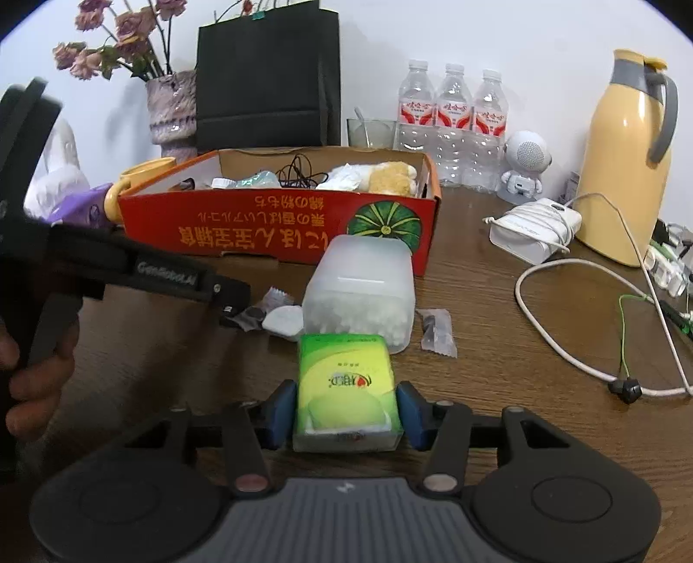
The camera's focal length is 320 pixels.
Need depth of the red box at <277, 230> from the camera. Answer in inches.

The z-distance from the camera to the red box at <277, 230> is 10.3 inches.

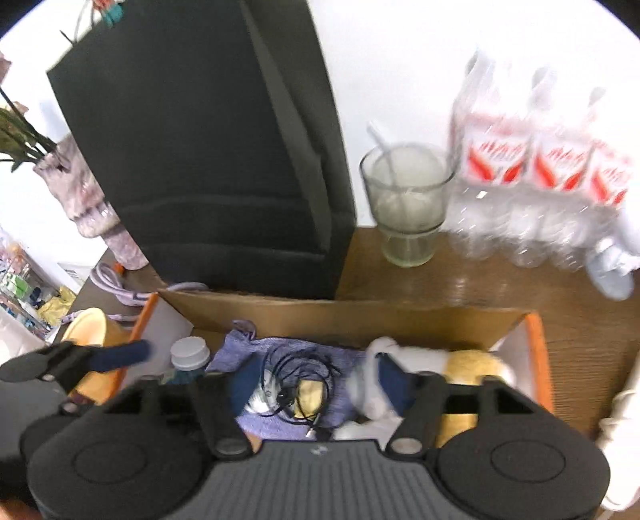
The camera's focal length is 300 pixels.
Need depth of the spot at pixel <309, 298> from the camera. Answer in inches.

The z-distance from the camera to the spot at pixel <309, 298> is 12.3 inches.

